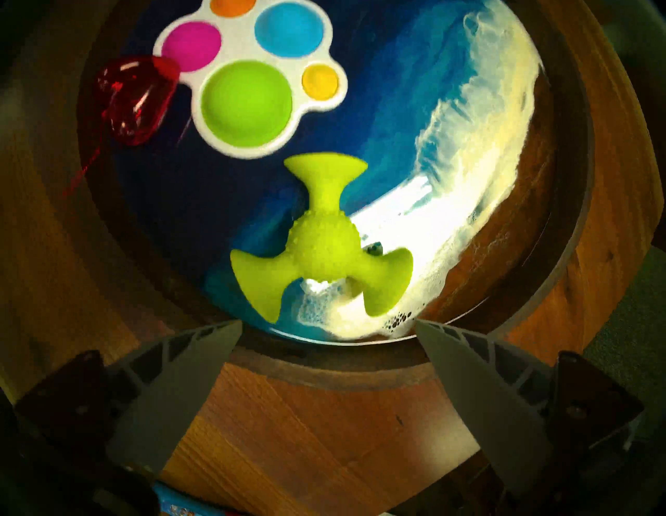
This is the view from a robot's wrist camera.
Could you check if the spot at [385, 173] is closer to the camera than 100 mm? Answer: nope
Estimate the true distance between the spot at [358, 340] and the spot at [385, 173]. Answer: 132 mm
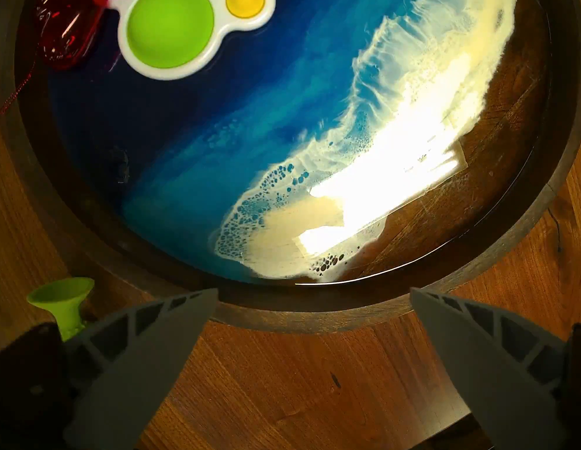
Could you check if the spot at [177, 269] is closer to the camera than 300 mm? Answer: yep
Estimate the true distance between the spot at [177, 269] and the spot at [506, 235]. Answer: 226 mm
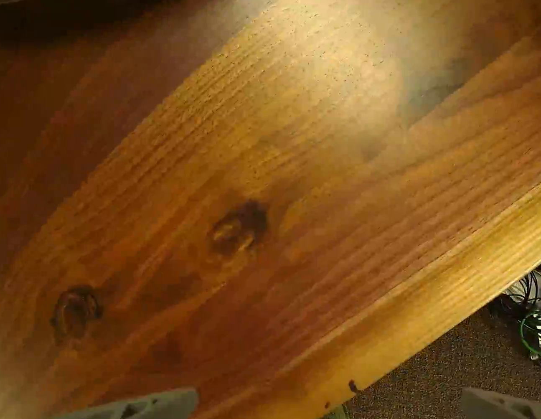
Could you check if the spot at [431, 260] is closer to the camera than 100 mm? Answer: nope
Estimate the true distance between the spot at [466, 199] and the spot at [382, 257]. Answer: 71 mm
